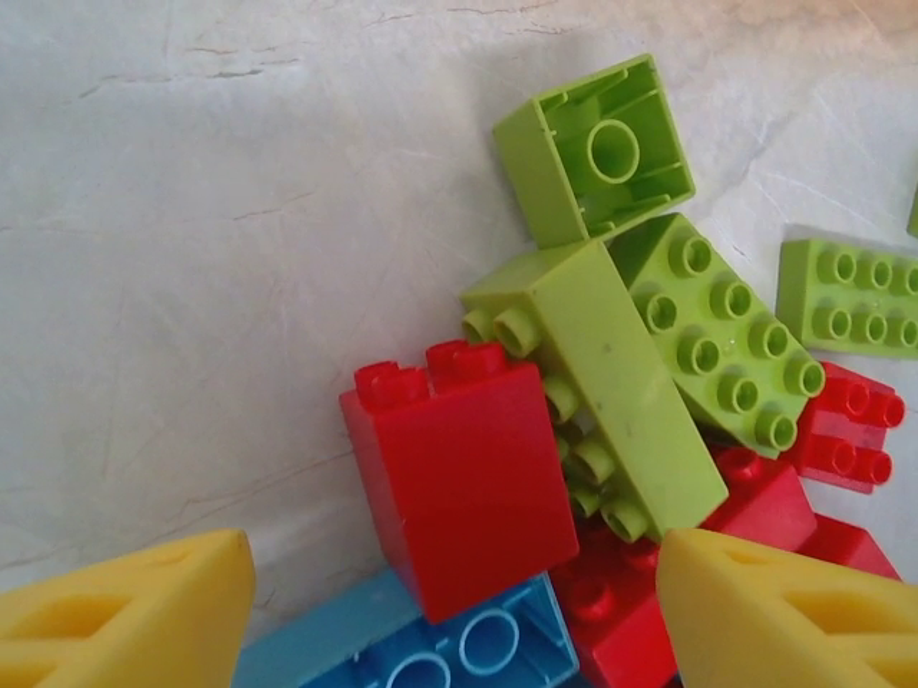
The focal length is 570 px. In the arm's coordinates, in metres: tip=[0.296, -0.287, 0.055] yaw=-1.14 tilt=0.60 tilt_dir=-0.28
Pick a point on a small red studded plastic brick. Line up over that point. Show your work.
Small red studded plastic brick: pixel (459, 480)
Going straight down, the gripper lands at: (444, 549)
Error right in the image ~ 0.002 m
Error up in the image ~ 0.012 m
Image right, in the arm's axes = (cos(yaw), sin(yaw)) = (cos(-1.14), sin(-1.14)) = (0.418, -0.909)
Image up, in the arm's axes = (-sin(yaw), cos(yaw)) = (0.909, 0.418)
Move = error right * image right + error up * image up = 0.002 * (0.418, -0.909) + 0.012 * (0.909, 0.418) = (0.012, 0.003) m
New position = tip + move = (0.296, -0.287) + (0.012, 0.003) = (0.308, -0.284) m
Distance to move = sqrt(0.012**2 + 0.003**2) = 0.012 m
Already lined up (within 0.02 m)? 0.012 < 0.02, so yes
